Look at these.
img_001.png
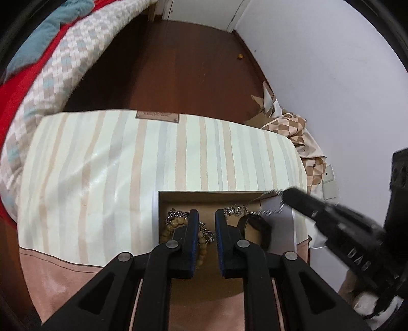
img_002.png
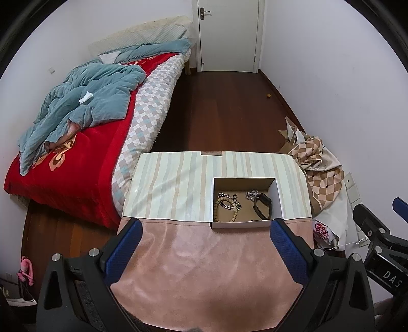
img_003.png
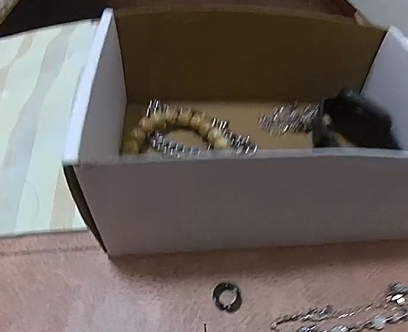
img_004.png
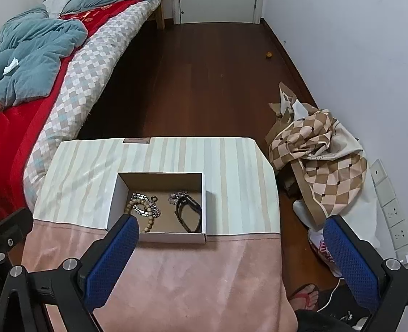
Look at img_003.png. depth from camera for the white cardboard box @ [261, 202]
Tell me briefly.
That's 13.6 centimetres.
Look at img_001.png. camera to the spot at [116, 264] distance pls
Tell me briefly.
It's about 6.0 centimetres away.
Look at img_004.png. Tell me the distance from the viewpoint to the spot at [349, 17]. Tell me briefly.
64.9 centimetres or so.
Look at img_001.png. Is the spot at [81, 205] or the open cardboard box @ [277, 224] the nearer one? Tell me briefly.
the spot at [81, 205]
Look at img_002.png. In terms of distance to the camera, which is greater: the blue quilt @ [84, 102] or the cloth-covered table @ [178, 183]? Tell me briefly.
The blue quilt is further away.
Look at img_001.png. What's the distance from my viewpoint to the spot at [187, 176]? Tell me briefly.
Estimated at 22.3 centimetres.
